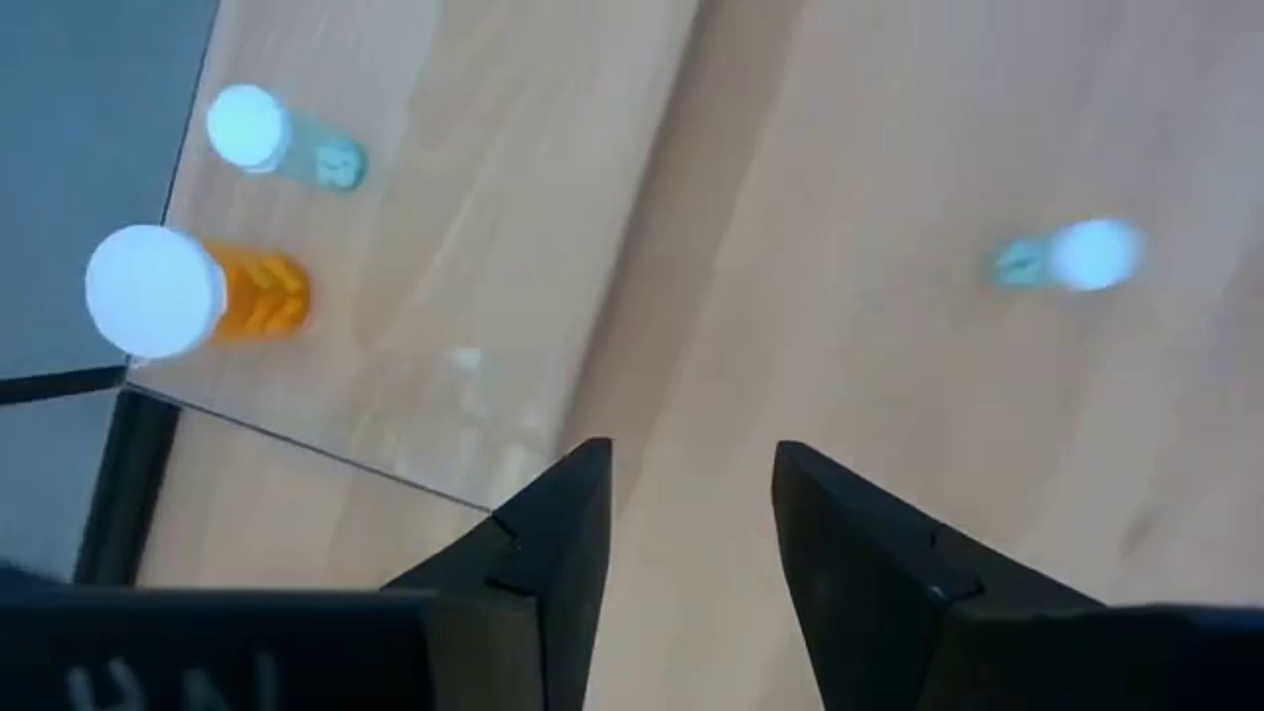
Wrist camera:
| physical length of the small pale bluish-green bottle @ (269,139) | 2.5 in |
